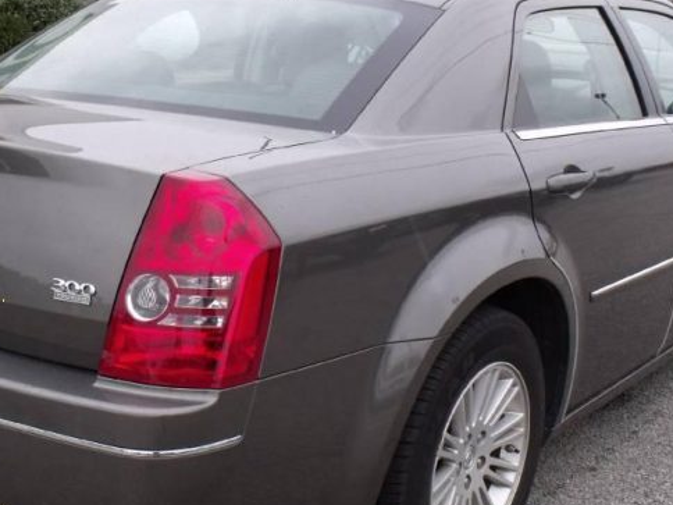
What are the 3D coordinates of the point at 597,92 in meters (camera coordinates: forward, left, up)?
(3.46, -0.84, 0.52)

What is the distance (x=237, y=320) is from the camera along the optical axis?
2.06m

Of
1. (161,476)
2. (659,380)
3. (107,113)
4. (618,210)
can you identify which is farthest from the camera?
(659,380)

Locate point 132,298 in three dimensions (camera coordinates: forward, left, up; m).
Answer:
(2.06, 0.40, -0.09)

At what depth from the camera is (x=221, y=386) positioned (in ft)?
6.72

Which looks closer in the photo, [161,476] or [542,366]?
[161,476]

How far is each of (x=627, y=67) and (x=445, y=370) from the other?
164 cm

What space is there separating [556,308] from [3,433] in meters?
1.61

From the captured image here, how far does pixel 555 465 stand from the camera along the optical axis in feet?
11.9

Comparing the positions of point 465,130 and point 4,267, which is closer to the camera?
point 4,267

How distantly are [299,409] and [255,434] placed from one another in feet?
0.40

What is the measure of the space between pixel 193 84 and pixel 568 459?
184 centimetres

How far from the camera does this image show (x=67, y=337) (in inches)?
83.6

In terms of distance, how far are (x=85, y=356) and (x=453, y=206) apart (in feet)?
3.18

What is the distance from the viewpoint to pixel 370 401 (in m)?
2.32

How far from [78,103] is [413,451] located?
1.28m

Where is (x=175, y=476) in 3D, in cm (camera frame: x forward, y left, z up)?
(201, 31, -43)

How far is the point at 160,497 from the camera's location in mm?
2012

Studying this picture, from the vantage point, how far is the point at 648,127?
356 centimetres

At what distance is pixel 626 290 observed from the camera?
336cm

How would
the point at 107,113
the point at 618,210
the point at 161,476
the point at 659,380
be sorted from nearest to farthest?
the point at 161,476, the point at 107,113, the point at 618,210, the point at 659,380

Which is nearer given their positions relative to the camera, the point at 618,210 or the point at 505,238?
the point at 505,238

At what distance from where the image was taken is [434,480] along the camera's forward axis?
8.62 ft
